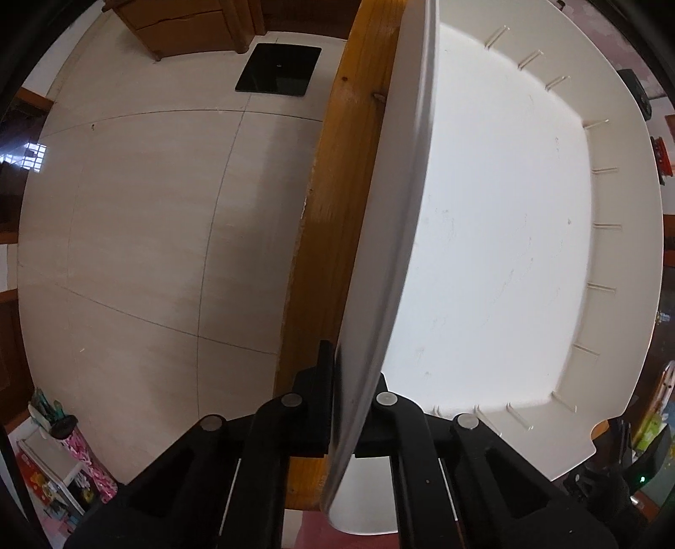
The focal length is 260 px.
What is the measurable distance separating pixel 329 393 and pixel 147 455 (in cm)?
145.8

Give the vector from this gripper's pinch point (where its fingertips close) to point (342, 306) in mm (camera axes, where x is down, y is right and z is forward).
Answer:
(-21, 2, 19)

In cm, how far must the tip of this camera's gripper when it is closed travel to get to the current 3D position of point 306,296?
3.6

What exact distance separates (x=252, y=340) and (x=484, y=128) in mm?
820

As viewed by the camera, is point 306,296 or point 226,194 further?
point 226,194

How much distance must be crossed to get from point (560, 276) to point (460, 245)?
0.11m

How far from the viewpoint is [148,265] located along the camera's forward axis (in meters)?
0.73

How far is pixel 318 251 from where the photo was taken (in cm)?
14.4

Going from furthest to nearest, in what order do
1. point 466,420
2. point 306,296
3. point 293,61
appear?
point 293,61, point 306,296, point 466,420

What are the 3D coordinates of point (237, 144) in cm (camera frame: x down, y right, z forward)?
(-45.3, -33.2, 71.6)

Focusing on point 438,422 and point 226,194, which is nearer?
point 438,422

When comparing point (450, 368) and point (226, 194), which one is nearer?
point (450, 368)

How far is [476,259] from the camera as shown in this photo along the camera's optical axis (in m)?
0.15

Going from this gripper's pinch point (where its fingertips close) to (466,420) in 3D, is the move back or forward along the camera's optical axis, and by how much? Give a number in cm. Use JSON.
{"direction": "back", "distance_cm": 6.4}

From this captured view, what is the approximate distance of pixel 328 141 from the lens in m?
0.14

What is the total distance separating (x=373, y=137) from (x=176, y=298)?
85.1cm

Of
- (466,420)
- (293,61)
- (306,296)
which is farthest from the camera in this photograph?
(293,61)

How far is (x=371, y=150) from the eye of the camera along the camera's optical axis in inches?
5.53

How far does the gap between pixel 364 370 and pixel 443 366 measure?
10.7 centimetres

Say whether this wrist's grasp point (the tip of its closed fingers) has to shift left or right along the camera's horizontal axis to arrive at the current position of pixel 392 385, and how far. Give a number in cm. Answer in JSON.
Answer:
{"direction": "right", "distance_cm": 3.5}

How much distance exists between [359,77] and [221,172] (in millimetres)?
741

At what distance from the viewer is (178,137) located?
68.2 centimetres

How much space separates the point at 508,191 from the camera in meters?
0.15

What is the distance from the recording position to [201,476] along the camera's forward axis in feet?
0.15

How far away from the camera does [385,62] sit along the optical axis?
13.4 cm

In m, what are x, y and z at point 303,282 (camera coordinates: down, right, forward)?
(0.000, -0.020, 0.146)

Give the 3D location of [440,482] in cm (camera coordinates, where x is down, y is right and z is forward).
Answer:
(4.8, 2.5, 4.5)
